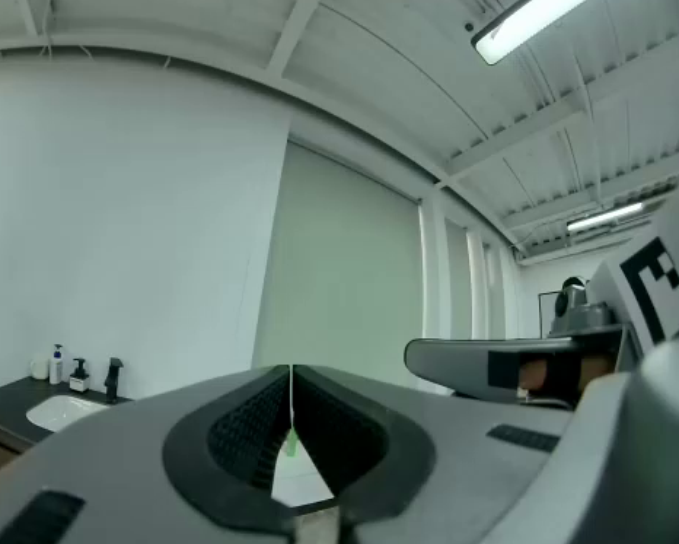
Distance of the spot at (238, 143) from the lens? 43.2 inches
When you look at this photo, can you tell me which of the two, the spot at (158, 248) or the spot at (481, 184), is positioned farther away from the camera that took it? the spot at (481, 184)
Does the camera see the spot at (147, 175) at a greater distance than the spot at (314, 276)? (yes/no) no
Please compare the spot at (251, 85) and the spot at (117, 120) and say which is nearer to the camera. the spot at (117, 120)
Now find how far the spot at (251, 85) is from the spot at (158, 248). 54.6 inches
